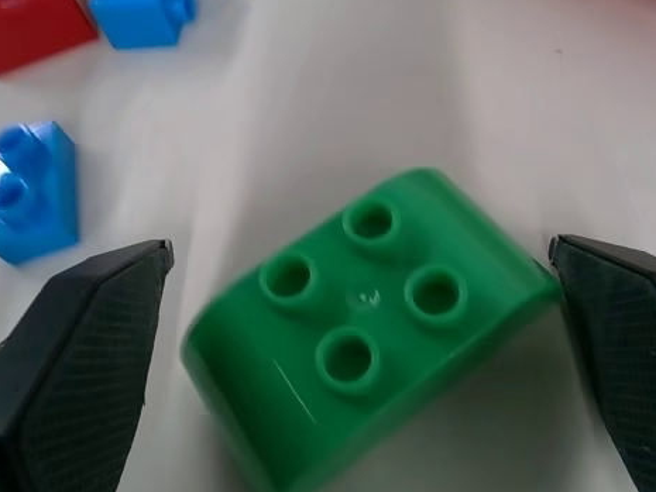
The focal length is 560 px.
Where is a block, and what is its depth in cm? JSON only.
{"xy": [328, 344], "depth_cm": 8.0}
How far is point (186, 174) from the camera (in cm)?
13.3
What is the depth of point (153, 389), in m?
0.105
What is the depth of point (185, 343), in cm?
9.3
